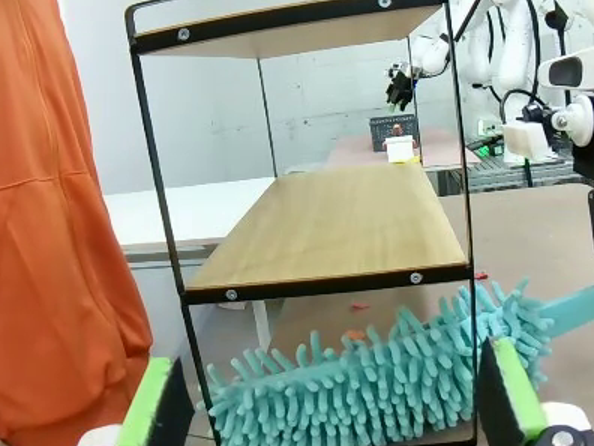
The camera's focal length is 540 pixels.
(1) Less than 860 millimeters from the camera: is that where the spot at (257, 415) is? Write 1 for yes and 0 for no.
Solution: 1
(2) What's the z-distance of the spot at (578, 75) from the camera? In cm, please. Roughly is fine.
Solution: 36 centimeters.
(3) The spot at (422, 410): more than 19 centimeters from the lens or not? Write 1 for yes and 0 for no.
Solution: 1
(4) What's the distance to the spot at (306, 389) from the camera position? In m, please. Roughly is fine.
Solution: 0.38 meters.
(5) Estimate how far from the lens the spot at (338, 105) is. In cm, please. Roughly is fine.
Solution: 357 centimeters.
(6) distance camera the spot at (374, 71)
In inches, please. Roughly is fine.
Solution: 137 inches.
